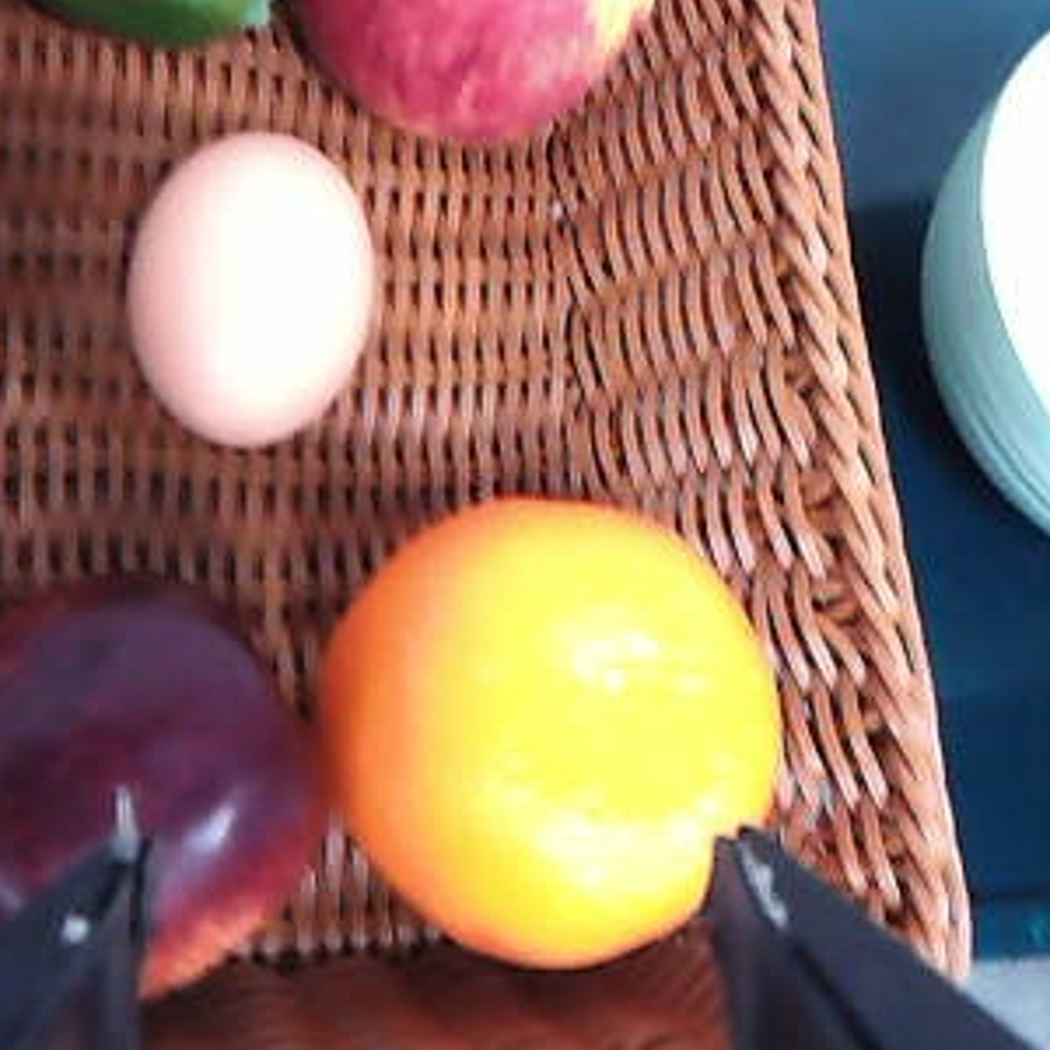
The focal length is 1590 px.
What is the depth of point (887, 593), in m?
0.281
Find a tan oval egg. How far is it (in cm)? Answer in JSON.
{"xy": [253, 257], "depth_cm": 27.0}
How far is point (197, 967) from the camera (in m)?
0.230
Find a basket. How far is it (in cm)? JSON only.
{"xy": [621, 299], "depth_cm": 32.9}
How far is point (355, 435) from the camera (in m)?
0.313
